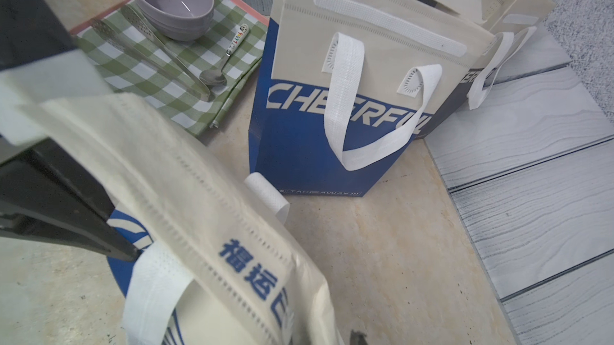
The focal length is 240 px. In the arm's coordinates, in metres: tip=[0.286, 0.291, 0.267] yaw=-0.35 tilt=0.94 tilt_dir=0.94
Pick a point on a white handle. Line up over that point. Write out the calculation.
White handle: pixel (154, 308)
Spot straight below the gripper: (321, 339)
Error right in the picture: about -0.070 m
Error up in the picture: about 0.011 m
Picture right, in the arm's axes = (cos(yaw), sin(yaw)) = (cos(-0.35), sin(-0.35)) = (0.939, -0.343)
Picture up, in the arm's axes = (-sin(yaw), cos(yaw)) = (0.343, 0.939)
Move = error right * picture right + error up * picture up = -0.070 * (0.939, -0.343) + 0.011 * (0.343, 0.939) = (-0.062, 0.034) m
Target = tip + move = (0.286, 0.291) + (-0.062, 0.034) = (0.224, 0.325) m
Distance to move = sqrt((-0.062)^2 + 0.034^2) = 0.071 m
Lined up already (within 0.02 m)? 0.071 >= 0.02, so no
